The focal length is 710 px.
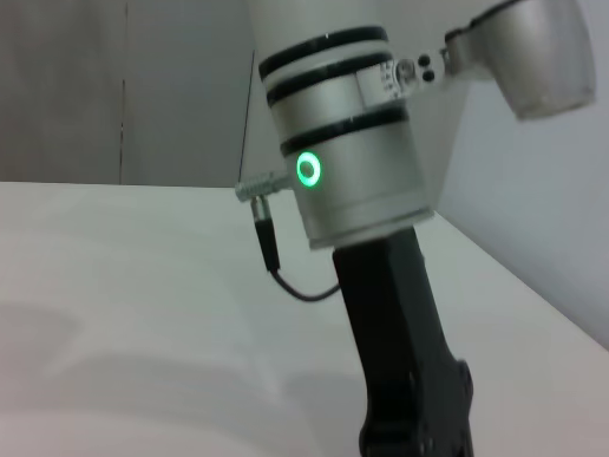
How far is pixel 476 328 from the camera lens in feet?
1.973

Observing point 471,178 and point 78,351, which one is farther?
point 471,178

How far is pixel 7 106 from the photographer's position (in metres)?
1.678

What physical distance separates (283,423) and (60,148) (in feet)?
4.813

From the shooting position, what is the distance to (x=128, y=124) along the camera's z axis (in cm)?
178.0

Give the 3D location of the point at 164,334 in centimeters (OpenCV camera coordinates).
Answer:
(-10.2, 7.7, 52.2)

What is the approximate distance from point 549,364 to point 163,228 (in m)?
0.362

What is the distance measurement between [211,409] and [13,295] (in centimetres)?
18.7

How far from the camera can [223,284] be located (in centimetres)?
60.6

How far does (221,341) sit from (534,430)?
22.4cm

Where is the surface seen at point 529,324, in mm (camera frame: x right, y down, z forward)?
(194, 82, 624)

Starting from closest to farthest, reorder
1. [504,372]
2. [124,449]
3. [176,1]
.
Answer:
[124,449] → [504,372] → [176,1]

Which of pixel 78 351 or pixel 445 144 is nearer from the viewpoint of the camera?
pixel 78 351

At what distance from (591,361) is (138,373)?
355mm

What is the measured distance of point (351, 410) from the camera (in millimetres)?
476

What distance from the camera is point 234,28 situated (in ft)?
5.605

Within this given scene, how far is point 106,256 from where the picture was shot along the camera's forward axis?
61.4 cm

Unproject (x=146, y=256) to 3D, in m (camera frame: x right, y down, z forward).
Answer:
(-0.138, 0.025, 0.627)

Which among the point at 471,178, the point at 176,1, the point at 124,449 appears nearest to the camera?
the point at 124,449

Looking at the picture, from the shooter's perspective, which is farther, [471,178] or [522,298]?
[471,178]

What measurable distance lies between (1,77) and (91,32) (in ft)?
0.751

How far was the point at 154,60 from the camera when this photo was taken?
67.94 inches

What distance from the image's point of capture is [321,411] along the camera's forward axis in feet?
1.542
